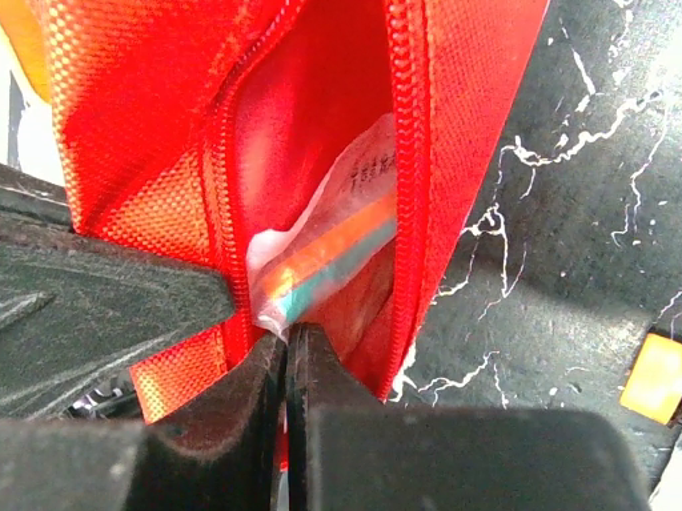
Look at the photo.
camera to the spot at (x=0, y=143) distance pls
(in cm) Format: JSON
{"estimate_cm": 47.5}
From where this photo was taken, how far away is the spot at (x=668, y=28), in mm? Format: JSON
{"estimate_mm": 189}
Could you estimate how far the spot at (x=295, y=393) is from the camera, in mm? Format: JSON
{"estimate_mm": 92}
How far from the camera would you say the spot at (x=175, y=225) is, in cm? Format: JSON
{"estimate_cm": 9.6}
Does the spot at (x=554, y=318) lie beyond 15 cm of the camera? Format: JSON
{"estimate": true}
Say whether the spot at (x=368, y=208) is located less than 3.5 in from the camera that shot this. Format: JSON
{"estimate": false}
